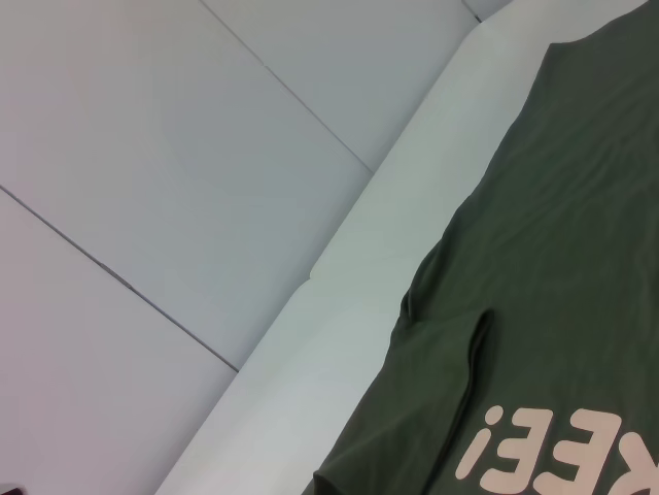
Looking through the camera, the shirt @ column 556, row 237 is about 47.0cm away.
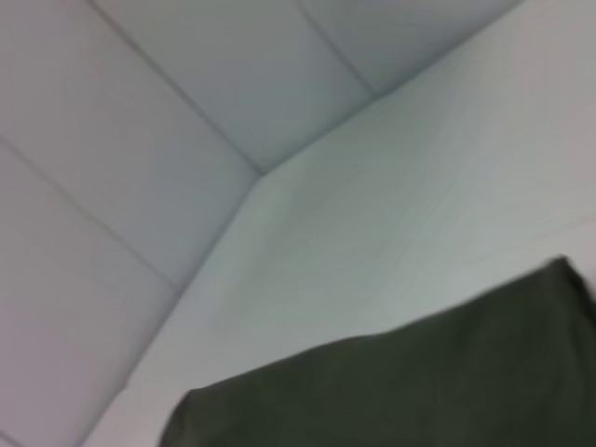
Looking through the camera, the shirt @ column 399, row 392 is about 42.9cm away.
